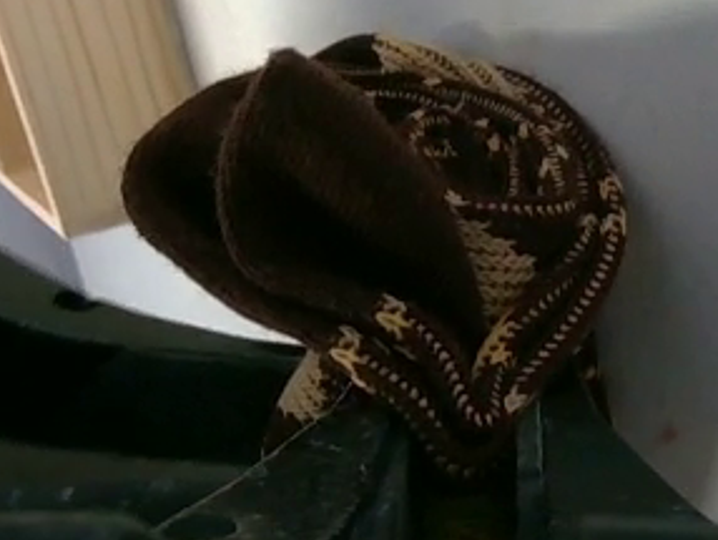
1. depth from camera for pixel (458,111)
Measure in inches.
Pixel (458,111) appears at a camera distance of 5.6 inches.
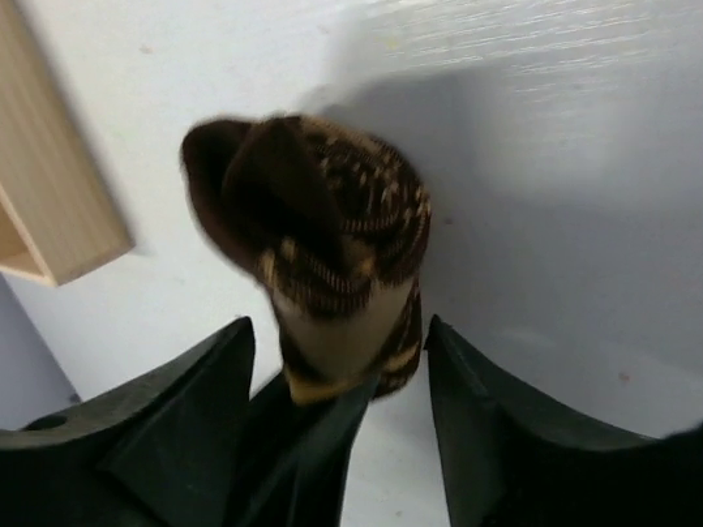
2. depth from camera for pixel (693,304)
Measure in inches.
Pixel (693,304) appears at a camera distance of 4.8 inches.
